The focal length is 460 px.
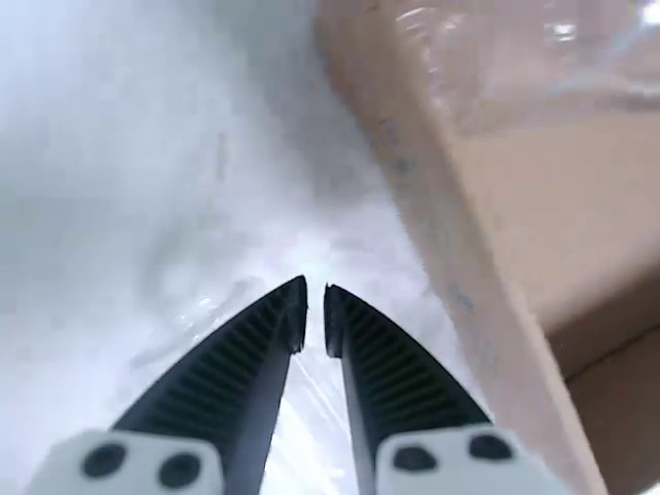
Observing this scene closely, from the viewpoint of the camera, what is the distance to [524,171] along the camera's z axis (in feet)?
0.531

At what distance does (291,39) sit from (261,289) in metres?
0.079

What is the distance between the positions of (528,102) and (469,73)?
0.023 m

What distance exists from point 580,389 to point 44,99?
8.08 inches

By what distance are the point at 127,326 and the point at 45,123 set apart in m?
0.064

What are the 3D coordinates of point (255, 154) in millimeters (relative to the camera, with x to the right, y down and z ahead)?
(-27, -30, 147)

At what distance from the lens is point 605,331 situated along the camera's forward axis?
17.7 centimetres

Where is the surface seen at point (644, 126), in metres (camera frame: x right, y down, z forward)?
(0.110, -0.044, 0.169)

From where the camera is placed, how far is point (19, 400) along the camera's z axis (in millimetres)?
140

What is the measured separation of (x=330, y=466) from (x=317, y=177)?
9.9 centimetres

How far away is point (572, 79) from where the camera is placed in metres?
0.158

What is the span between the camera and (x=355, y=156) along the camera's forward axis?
0.153m

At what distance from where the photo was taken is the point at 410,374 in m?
0.100

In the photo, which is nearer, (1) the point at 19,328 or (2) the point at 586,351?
(1) the point at 19,328

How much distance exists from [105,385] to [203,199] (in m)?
0.065

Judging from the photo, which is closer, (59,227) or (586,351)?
(59,227)

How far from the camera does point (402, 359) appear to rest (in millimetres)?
105

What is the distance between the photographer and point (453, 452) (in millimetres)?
78

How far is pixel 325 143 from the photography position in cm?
15.0

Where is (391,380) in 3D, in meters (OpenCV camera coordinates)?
(0.011, 0.028, 0.099)
